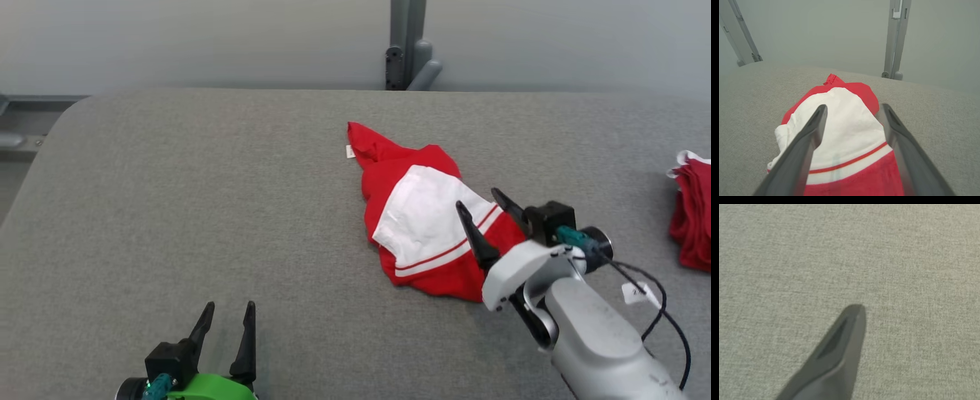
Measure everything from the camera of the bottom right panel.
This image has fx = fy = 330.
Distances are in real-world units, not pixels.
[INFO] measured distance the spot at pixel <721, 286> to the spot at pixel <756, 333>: 0.045 m.
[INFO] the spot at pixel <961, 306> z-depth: 0.196 m.
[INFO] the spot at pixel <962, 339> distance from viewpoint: 0.179 m.
